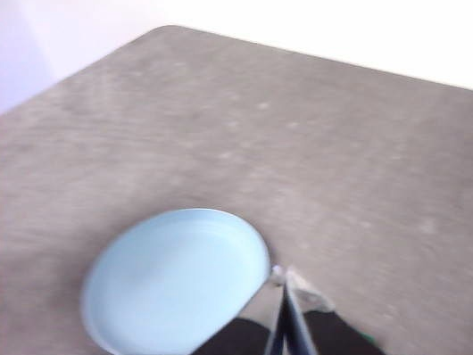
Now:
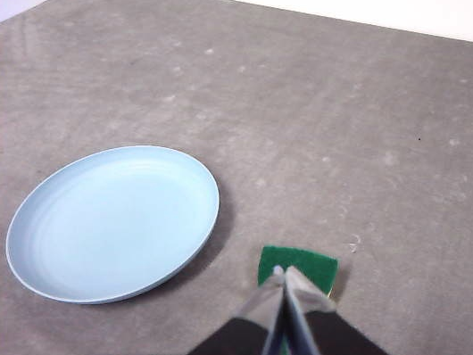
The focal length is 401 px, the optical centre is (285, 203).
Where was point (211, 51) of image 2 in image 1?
[264, 105]
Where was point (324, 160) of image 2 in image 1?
[365, 225]
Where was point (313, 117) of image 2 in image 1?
[357, 179]
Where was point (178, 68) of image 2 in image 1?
[235, 123]
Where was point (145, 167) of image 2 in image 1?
[204, 226]
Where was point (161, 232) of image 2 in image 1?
[215, 292]
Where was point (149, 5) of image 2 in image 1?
[209, 55]
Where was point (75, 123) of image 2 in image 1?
[144, 177]
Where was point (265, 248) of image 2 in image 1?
hidden
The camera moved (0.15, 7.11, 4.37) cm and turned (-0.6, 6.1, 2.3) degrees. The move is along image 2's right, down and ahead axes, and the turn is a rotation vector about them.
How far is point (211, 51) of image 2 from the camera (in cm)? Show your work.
In image 1: (264, 105)
Lens distortion: small
Corrected for the turn = (264, 105) rotated by (0.6, -6.1, -2.3) degrees = (217, 101)
Parallax in y = 101 - 51 = 50 px
Pixels from centre = 101 - 203 = -102 px
Depth = (focal length * move down - pixels from centre * move ahead) / parallax = (401 * 7.11 - (-102) * 4.37) / 50 = (2851.11 - (-445.74)) / 50 = 3296.85 / 50 = 65.9 cm
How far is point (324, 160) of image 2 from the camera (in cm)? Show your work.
In image 1: (365, 225)
Lens distortion: small
Corrected for the turn = (365, 225) rotated by (0.6, -6.1, -2.3) degrees = (322, 218)
Parallax in y = 218 - 160 = 58 px
Pixels from centre = 218 - 203 = 15 px
Depth = (focal length * move down - pixels from centre * move ahead) / parallax = (401 * 7.11 - 15 * 4.37) / 58 = (2851.11 - 65.55) / 58 = 2785.56 / 58 = 48.0 cm
